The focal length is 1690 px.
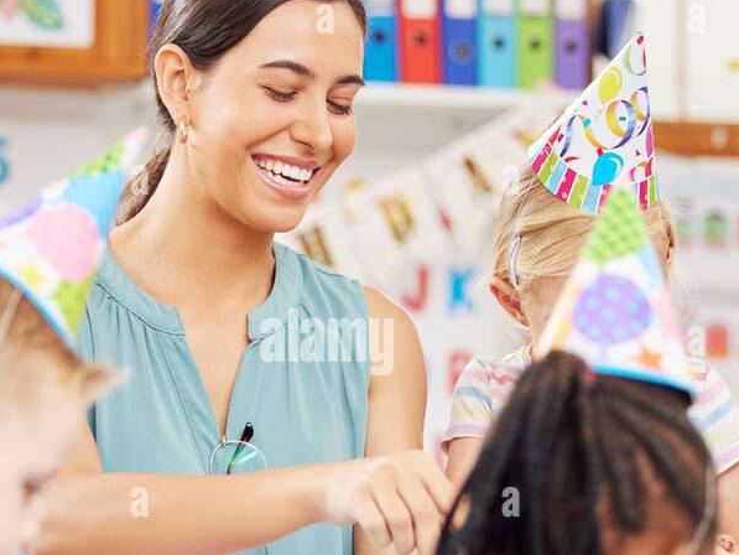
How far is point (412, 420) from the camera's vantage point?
1.77 m

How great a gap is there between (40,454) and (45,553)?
1.90 ft

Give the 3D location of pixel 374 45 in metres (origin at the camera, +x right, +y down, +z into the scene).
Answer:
(0.01, -0.47, 3.47)

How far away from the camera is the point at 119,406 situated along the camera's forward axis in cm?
162

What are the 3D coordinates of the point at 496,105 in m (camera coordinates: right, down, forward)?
(0.26, -0.35, 3.49)

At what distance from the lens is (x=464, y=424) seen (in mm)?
1651

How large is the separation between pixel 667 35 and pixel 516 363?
2561 millimetres

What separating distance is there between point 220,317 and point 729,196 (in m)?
2.53

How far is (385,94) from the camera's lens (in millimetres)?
3407

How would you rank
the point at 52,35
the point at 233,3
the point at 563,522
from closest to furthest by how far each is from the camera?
the point at 563,522
the point at 233,3
the point at 52,35

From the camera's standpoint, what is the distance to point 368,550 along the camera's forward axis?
1648 mm

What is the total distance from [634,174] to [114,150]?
0.84m

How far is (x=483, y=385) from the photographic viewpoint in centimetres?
168

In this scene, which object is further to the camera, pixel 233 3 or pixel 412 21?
pixel 412 21

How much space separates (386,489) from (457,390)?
55 cm

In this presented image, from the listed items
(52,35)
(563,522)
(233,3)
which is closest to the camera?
(563,522)

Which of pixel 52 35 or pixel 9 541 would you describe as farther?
pixel 52 35

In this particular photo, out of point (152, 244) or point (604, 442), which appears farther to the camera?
point (152, 244)

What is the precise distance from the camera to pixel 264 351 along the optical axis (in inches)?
66.9

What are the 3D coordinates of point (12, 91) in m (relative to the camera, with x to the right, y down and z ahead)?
(-0.72, -0.38, 3.45)

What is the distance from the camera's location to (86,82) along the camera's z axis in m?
3.40

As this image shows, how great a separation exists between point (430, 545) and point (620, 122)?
2.23 ft

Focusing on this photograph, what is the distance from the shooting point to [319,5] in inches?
65.2
